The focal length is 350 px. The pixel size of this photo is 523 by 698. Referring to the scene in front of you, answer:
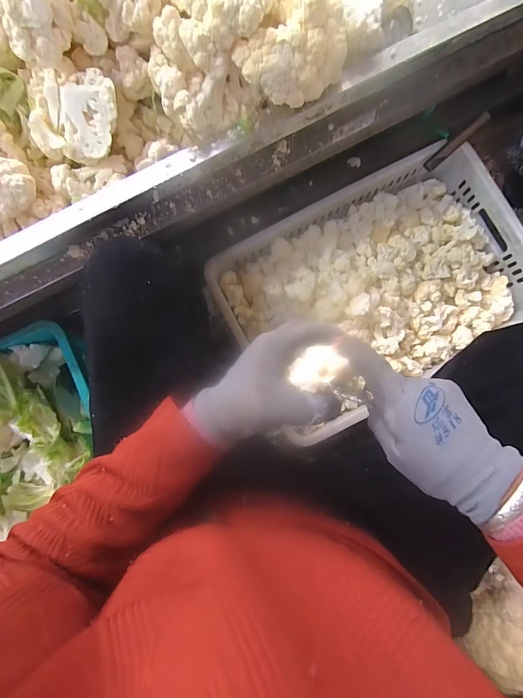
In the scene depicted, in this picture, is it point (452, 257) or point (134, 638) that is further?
point (452, 257)

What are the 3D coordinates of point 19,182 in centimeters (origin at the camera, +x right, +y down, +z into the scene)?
(-27.7, -19.0, 39.8)

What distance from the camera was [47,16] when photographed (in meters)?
0.355

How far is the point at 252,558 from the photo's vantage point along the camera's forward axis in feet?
0.604

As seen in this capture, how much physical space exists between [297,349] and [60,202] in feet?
1.214

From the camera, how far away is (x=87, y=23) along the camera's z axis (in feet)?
1.270

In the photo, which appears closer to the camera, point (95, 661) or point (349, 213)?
point (95, 661)

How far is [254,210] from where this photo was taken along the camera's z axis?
63.3 cm

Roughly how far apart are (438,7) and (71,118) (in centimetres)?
55.3

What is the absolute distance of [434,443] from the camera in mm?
256

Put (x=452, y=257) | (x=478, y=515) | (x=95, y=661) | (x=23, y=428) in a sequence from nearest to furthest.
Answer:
(x=95, y=661), (x=478, y=515), (x=23, y=428), (x=452, y=257)

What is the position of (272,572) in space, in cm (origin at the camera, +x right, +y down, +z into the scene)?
(0.6, 11.5, 18.0)

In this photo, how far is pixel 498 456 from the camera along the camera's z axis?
0.262m

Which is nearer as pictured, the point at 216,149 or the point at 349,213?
the point at 216,149

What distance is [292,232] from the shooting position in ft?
2.088

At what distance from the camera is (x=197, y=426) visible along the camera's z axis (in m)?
0.286

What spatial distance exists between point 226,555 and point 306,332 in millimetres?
181

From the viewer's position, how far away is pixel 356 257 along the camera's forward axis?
620mm

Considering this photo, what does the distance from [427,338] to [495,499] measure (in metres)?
0.390

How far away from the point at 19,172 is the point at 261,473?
454 mm

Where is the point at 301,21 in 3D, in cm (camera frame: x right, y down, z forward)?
(4.1, -33.2, 35.4)

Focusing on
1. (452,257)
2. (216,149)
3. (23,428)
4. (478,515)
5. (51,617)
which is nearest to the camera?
(51,617)

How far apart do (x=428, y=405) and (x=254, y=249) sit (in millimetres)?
450
